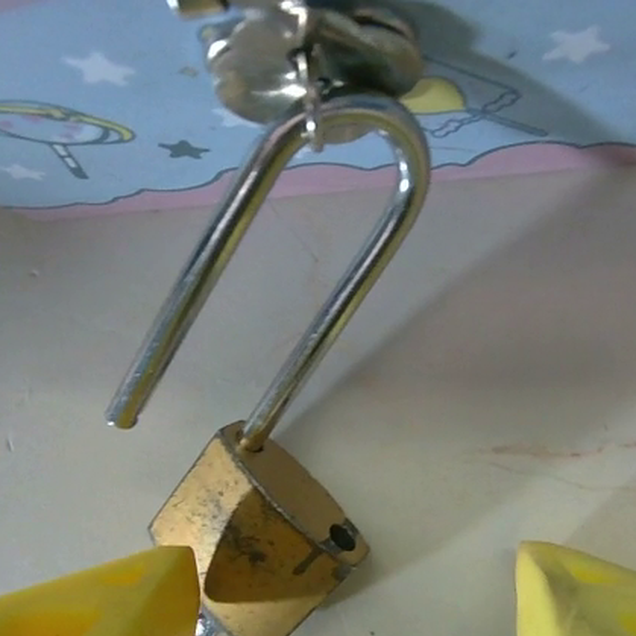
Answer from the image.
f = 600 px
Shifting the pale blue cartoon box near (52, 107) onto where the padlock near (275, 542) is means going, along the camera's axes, 28 mm right, 62 mm down and 15 mm forward.
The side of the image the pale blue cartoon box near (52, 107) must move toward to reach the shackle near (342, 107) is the right.
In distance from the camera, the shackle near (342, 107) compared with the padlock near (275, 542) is closer.
